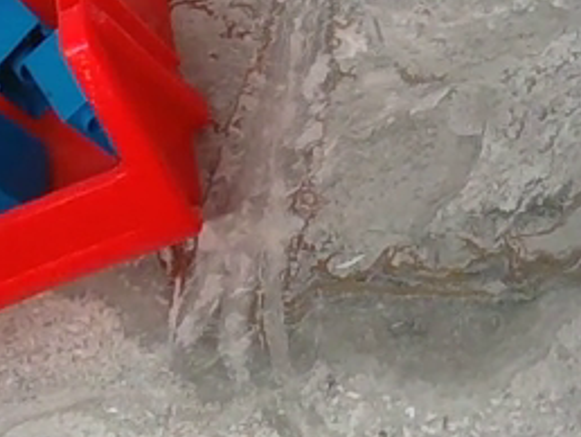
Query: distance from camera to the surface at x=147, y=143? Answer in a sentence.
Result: Relative to the camera, the surface at x=147, y=143 sits at a depth of 259 millimeters.
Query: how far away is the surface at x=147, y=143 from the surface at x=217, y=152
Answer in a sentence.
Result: The real-world distance between the surface at x=217, y=152 and the surface at x=147, y=143 is approximately 58 millimeters.
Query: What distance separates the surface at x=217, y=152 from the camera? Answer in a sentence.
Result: The camera's distance to the surface at x=217, y=152 comes out to 314 millimeters.
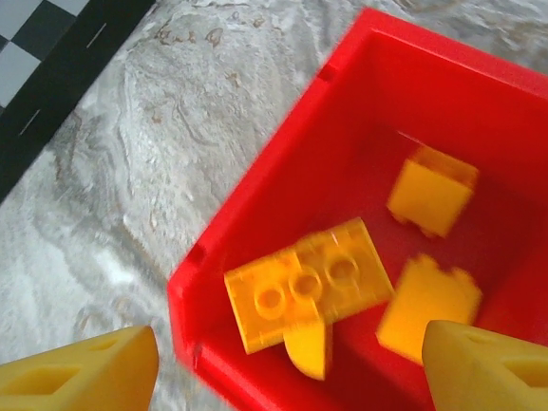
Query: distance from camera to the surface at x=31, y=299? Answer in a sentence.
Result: Relative to the camera, the surface at x=31, y=299 sits at a depth of 256 millimeters.
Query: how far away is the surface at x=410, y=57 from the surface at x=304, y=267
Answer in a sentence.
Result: The real-world distance between the surface at x=304, y=267 and the surface at x=410, y=57 is approximately 96 millimeters.
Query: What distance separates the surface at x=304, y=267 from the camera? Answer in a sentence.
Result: The camera's distance to the surface at x=304, y=267 comes out to 153 millimeters.
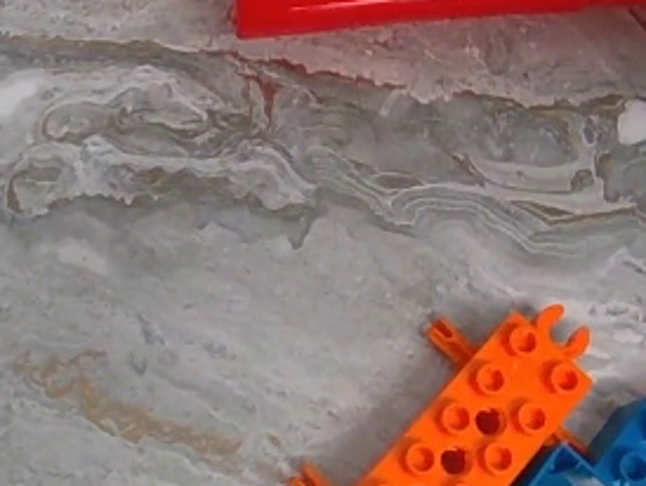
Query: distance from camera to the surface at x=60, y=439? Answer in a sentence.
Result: Relative to the camera, the surface at x=60, y=439 sits at a depth of 263 millimeters.
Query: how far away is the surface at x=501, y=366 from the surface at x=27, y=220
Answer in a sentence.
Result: The real-world distance between the surface at x=27, y=220 and the surface at x=501, y=366 is approximately 151 millimeters.
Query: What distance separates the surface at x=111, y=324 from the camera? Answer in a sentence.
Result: The camera's distance to the surface at x=111, y=324 comes out to 278 millimeters.
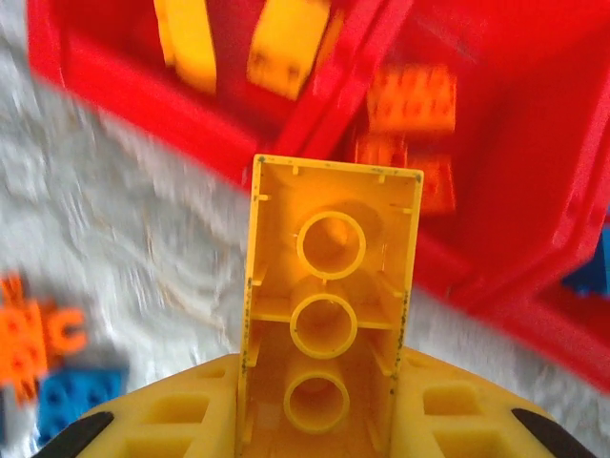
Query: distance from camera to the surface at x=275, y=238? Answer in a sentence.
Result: Relative to the camera, the surface at x=275, y=238 sits at a depth of 81 millimeters.
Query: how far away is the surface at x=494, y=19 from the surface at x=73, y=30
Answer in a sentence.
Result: The real-world distance between the surface at x=73, y=30 and the surface at x=494, y=19 is approximately 224 millimeters.
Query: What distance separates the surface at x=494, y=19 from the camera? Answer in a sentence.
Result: The camera's distance to the surface at x=494, y=19 comes out to 219 millimeters.
